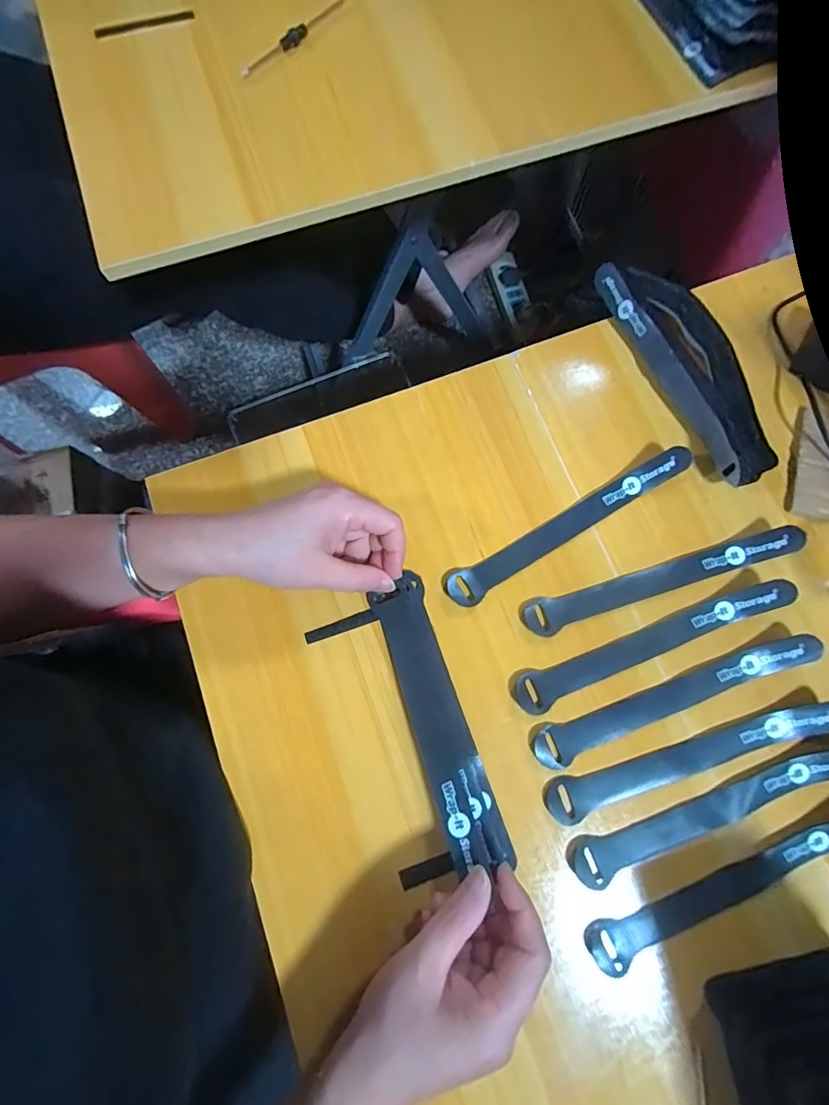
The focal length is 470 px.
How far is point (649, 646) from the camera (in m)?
0.32
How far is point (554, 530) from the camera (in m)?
0.34
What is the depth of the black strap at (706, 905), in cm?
28.2
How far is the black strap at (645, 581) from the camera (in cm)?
33.5
